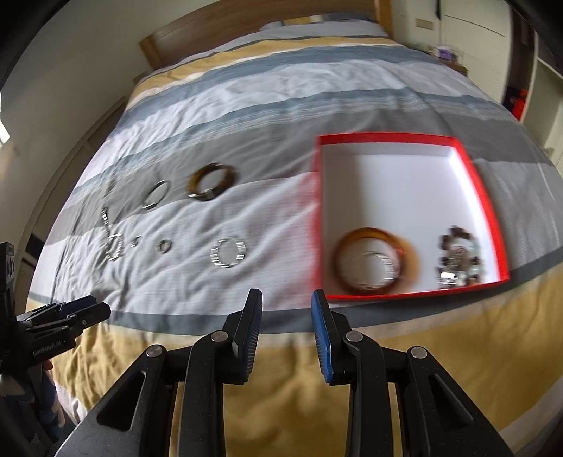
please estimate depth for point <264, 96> Maybe 45.5 centimetres.
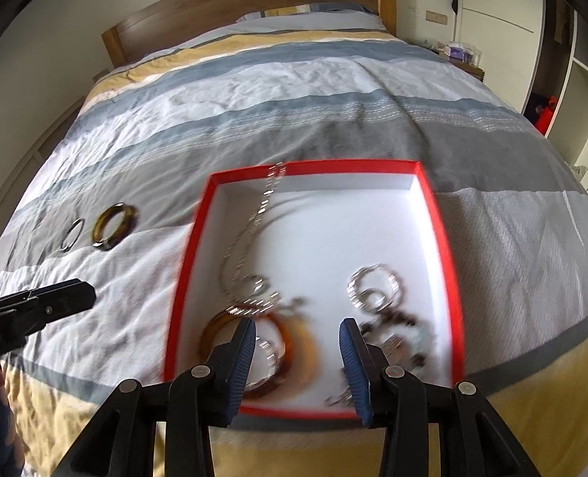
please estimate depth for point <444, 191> Maybe 23.1 centimetres.
